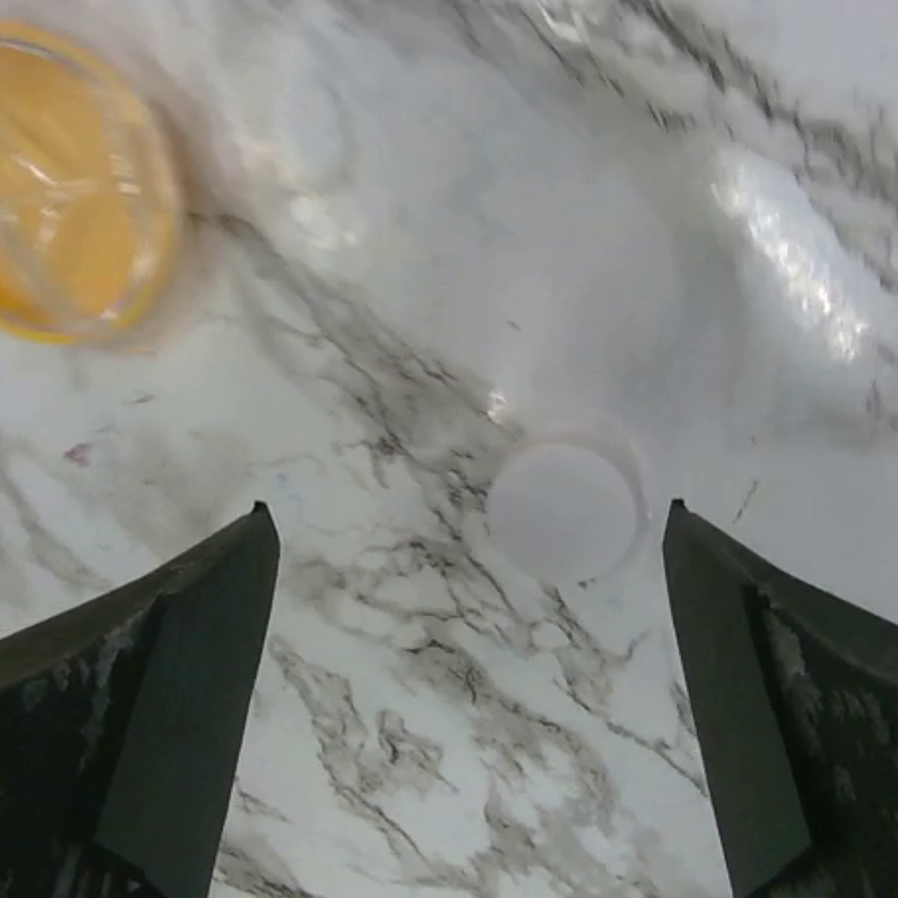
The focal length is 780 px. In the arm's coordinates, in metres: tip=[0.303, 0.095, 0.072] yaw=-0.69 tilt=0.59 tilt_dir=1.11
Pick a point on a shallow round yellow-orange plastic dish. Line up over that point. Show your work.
Shallow round yellow-orange plastic dish: pixel (42, 190)
Going straight down, the gripper lands at: (511, 438)
Error right in the image ≈ -0.121 m
Error up in the image ≈ 0.065 m
Image right, in the arm's axes = (cos(yaw), sin(yaw)) = (cos(-0.69), sin(-0.69)) = (0.771, -0.637)
Image up, in the arm's axes = (-sin(yaw), cos(yaw)) = (0.637, 0.771)
Move = error right · image right + error up · image up = -0.121 · (0.771, -0.637) + 0.065 · (0.637, 0.771) = (-0.052, 0.127) m
Goal = tip + move = (0.303, 0.095) + (-0.052, 0.127) = (0.251, 0.222) m
Length of the move = √((-0.052)² + 0.127²) = 0.137 m
Lined up before the move (within 0.02 m)? 0.137 ≥ 0.02, so no
